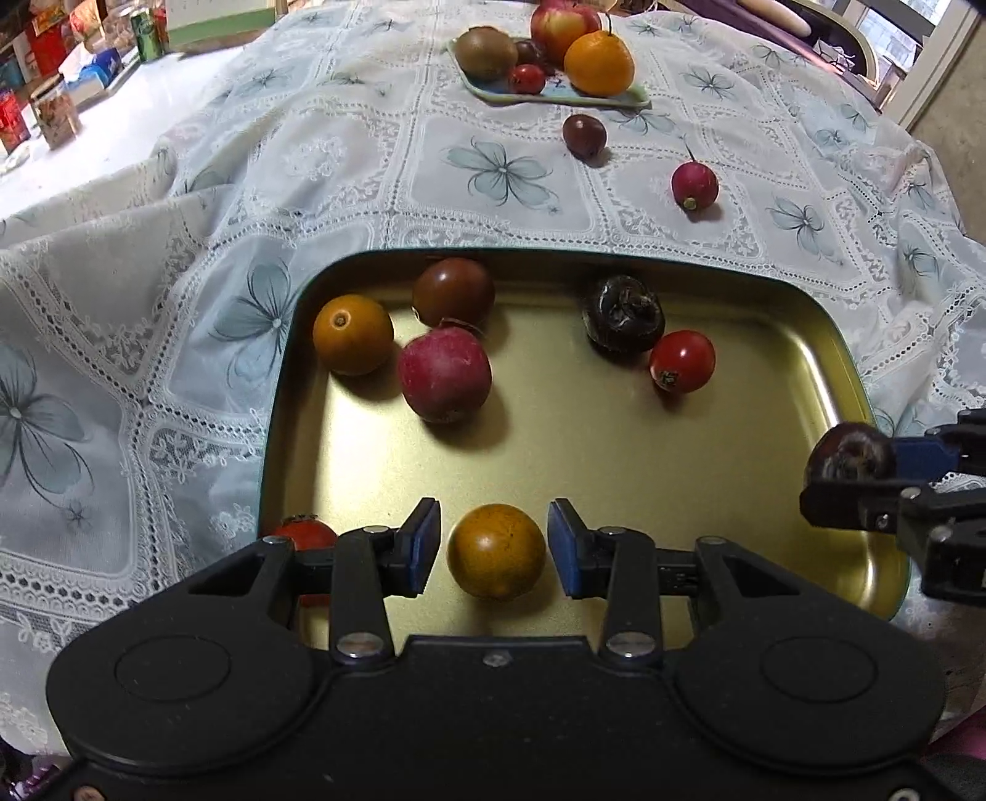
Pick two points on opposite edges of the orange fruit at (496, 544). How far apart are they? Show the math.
Physical span ≈ 3.2 cm
Opposite edges: (496, 503), (496, 601)
Span in pixels = 601 - 503 = 98 px
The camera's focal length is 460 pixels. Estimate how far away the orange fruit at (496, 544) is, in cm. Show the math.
Distance = focal length × physical span / span in pixels = 460 × 3.2 / 98 = 15.0 cm
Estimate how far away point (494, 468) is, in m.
0.21
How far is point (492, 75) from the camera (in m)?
0.34
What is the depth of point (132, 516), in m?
0.12
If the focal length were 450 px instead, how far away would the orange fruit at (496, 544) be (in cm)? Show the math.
Distance = focal length × physical span / span in pixels = 450 × 3.2 / 98 = 14.7 cm
